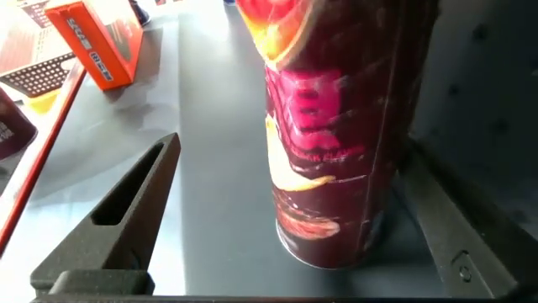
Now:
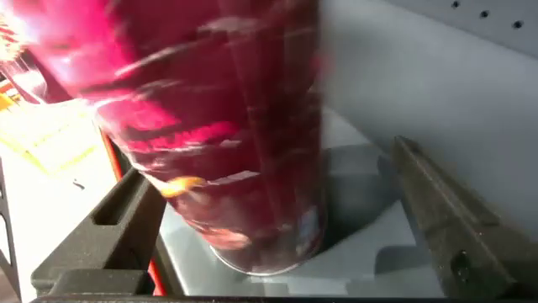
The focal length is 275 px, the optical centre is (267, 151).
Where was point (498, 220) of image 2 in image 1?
on the gripper
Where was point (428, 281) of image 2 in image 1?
out of view
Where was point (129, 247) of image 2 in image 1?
on the gripper
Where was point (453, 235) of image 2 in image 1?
on the gripper
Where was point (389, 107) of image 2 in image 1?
[249, 234]
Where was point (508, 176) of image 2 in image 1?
out of view
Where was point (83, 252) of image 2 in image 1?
on the gripper
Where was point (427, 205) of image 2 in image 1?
on the gripper
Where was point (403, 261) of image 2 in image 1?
out of view
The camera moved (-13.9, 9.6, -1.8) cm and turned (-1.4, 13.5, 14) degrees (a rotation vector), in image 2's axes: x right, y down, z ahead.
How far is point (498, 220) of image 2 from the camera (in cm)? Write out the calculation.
Same point in image 1: it moves with the camera, so can't triangulate
Estimated depth ≈ 7.6 cm
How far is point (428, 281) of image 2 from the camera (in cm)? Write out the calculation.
Same point in image 1: out of view, so can't triangulate
Estimated depth ≈ 13.3 cm
